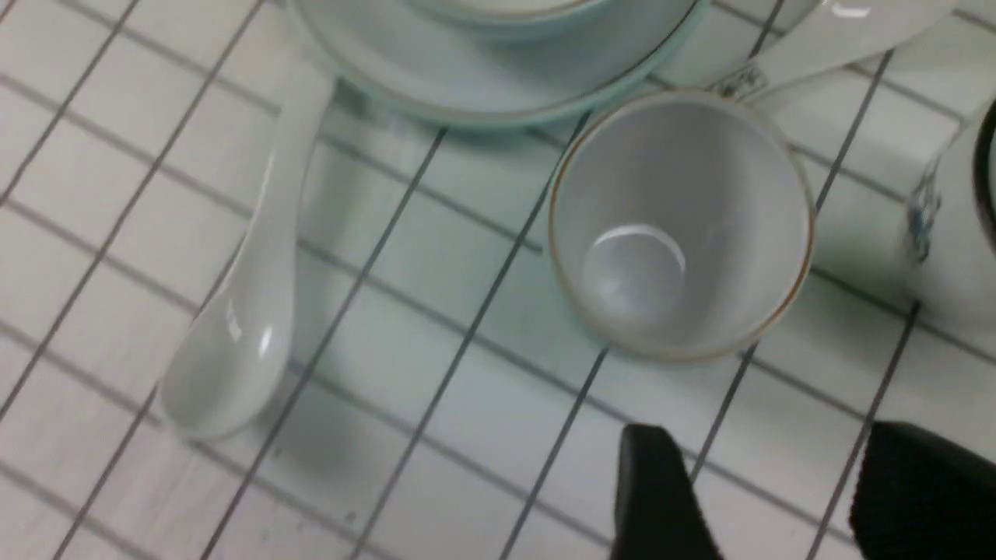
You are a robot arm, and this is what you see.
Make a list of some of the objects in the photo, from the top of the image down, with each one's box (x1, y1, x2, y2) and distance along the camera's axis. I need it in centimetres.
- white ceramic spoon: [709, 0, 958, 100], 26.9 cm
- light green plate: [289, 0, 709, 128], 26.8 cm
- white ceramic spoon: [158, 61, 336, 439], 26.1 cm
- white cup: [549, 91, 815, 362], 25.2 cm
- white cup: [901, 102, 996, 328], 20.6 cm

